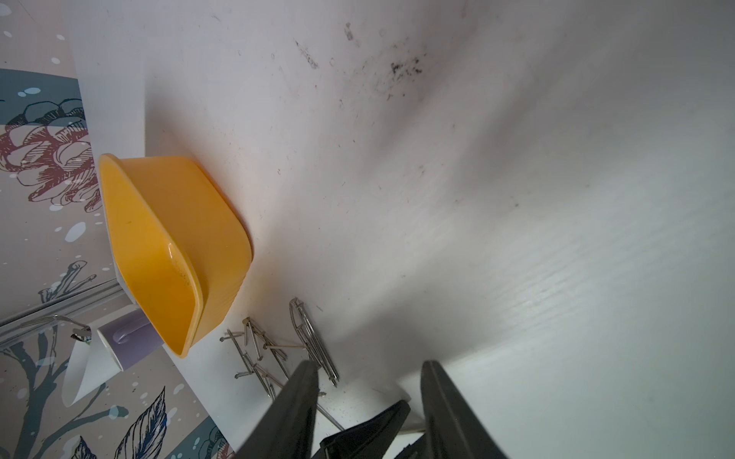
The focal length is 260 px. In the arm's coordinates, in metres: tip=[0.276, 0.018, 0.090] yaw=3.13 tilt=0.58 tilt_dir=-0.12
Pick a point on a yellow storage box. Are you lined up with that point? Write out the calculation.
Yellow storage box: pixel (180, 243)
Spot straight below the gripper: (443, 267)
Error right in the image ≈ -0.197 m
Error up in the image ≈ -0.011 m, after correcting for the viewing angle (in raw pixels, the point is above the landing spot)
Image right, in the arm's axes = (cos(yaw), sin(yaw)) = (cos(3.13), sin(3.13)) = (-1.000, 0.012)
Image up, in the arm's axes = (-sin(yaw), cos(yaw)) = (-0.012, -1.000)
Move = error right * image right + error up * image up = -0.197 * (-1.000, 0.012) + (-0.011) * (-0.012, -1.000) = (0.197, 0.009) m
New position = tip + move = (0.276, 0.018) + (0.197, 0.009) = (0.473, 0.027) m
Distance to move = sqrt(0.197^2 + 0.009^2) = 0.197 m
Lined up (within 0.02 m)? 0.197 >= 0.02, so no
